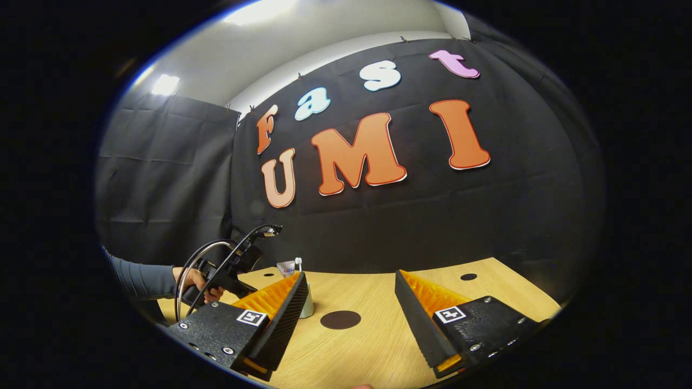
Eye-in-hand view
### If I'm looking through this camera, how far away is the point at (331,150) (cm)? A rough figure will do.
68 cm.

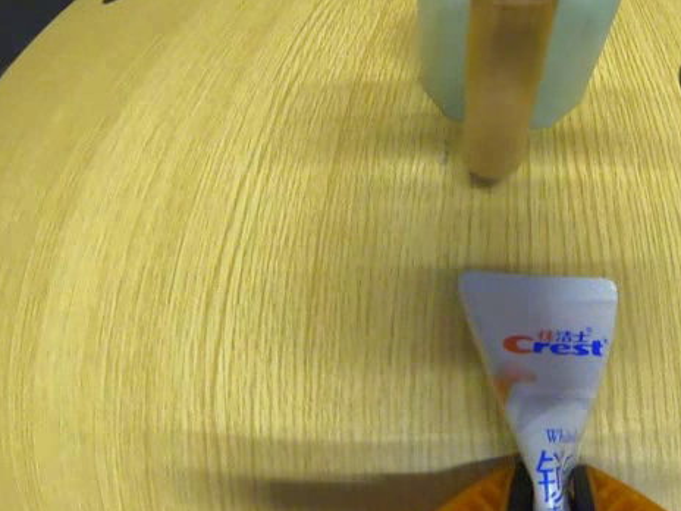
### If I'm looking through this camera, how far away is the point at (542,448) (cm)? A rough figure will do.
11 cm.

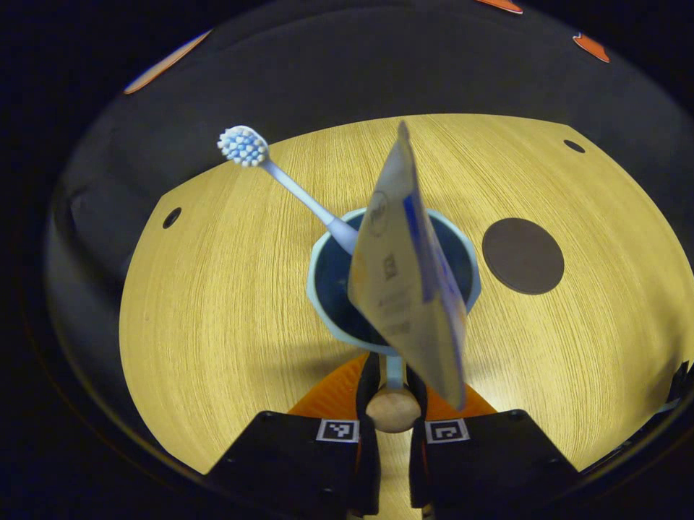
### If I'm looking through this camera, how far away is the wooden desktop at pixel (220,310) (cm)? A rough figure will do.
28 cm.

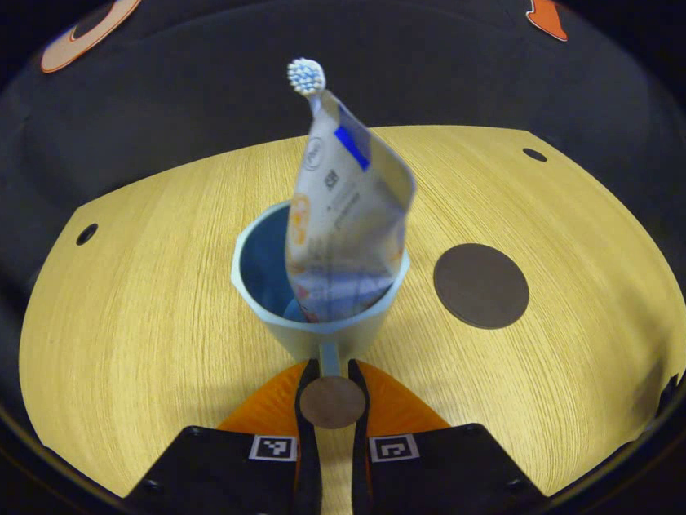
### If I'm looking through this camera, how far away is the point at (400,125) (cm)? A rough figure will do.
46 cm.

